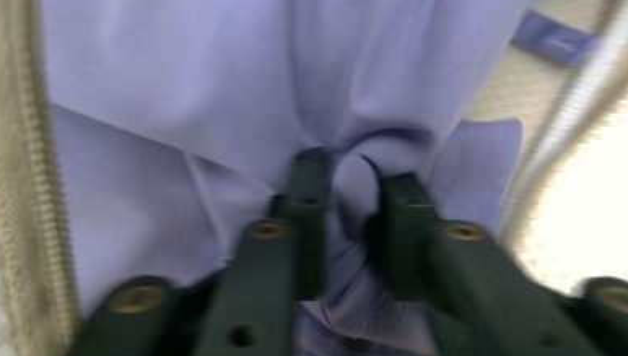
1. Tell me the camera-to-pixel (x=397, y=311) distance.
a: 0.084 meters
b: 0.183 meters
a
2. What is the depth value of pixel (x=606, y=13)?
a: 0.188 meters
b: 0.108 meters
b
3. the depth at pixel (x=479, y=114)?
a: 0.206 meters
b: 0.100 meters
b
